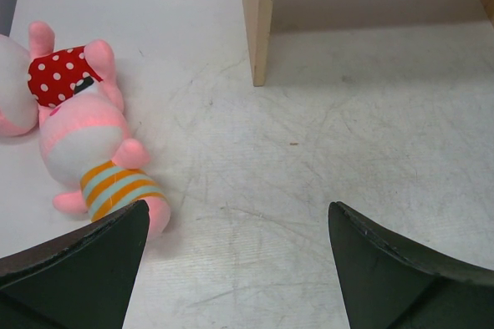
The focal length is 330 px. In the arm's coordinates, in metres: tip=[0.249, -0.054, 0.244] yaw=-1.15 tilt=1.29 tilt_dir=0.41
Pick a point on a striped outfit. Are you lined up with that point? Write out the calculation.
Striped outfit: pixel (110, 186)
Going straight down, the gripper lands at: (241, 267)
Gap right in the picture ~ -0.126 m
Gap up in the picture ~ 0.064 m
Picture right, in the arm's axes = (cos(yaw), sin(yaw)) = (cos(-1.15), sin(-1.15)) = (0.408, -0.913)
Picture up, in the arm's axes = (-sin(yaw), cos(yaw)) = (0.913, 0.408)
Move = gap right * picture right + gap up * picture up = -0.126 * (0.408, -0.913) + 0.064 * (0.913, 0.408) = (0.007, 0.141) m
New position = tip + move = (0.249, -0.054) + (0.007, 0.141) = (0.256, 0.087) m
Distance to move = sqrt(0.007**2 + 0.141**2) = 0.141 m
Lined up (within 0.02 m)? 0.141 >= 0.02, so no
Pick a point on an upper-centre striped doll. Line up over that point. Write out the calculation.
Upper-centre striped doll: pixel (91, 154)
Going straight down, the gripper lands at: (241, 267)
Gap right in the picture ~ -0.147 m
Gap up in the picture ~ 0.094 m
Picture right, in the arm's axes = (cos(yaw), sin(yaw)) = (cos(-1.15), sin(-1.15)) = (0.408, -0.913)
Picture up, in the arm's axes = (-sin(yaw), cos(yaw)) = (0.913, 0.408)
Move = gap right * picture right + gap up * picture up = -0.147 * (0.408, -0.913) + 0.094 * (0.913, 0.408) = (0.026, 0.173) m
New position = tip + move = (0.249, -0.054) + (0.026, 0.173) = (0.275, 0.119) m
Distance to move = sqrt(0.026**2 + 0.173**2) = 0.175 m
Lined up before the move (within 0.02 m)? 0.175 >= 0.02, so no
